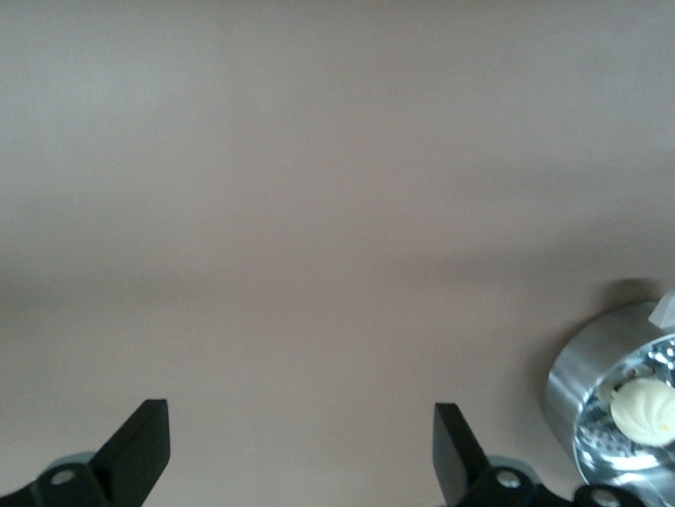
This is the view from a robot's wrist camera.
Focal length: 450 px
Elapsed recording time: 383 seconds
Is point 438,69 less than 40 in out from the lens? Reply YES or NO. YES
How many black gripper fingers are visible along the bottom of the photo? Two black gripper fingers are visible.
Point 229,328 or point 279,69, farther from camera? Of the pair point 229,328 and point 279,69, the one farther out is point 229,328.
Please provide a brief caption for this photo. Robot gripper near a shiny metal container
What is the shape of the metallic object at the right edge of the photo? The metallic object is round, with a cylindrical side.
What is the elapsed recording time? The elapsed recording time is 383 seconds.
